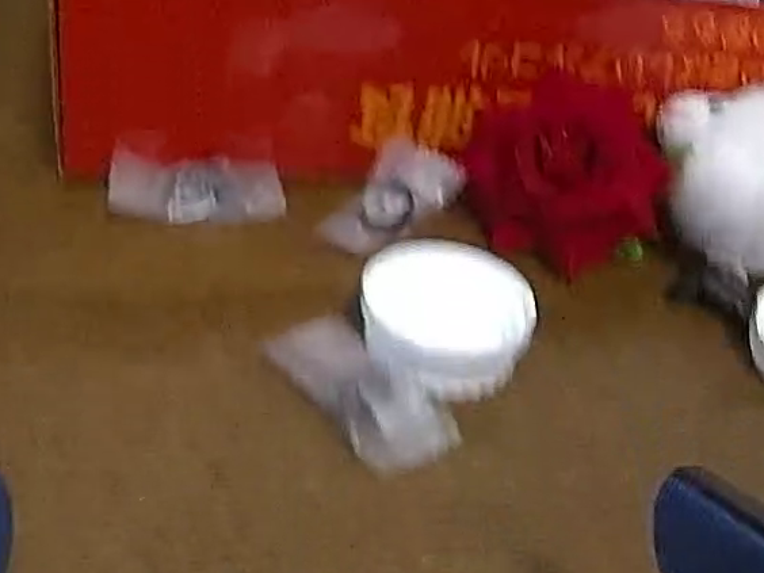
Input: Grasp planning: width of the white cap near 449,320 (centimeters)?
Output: 4.2cm
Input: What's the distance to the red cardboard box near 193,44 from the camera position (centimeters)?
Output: 27.4cm
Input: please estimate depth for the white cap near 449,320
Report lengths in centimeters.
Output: 23.1cm
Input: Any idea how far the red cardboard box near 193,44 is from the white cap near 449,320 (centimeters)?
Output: 10.6cm
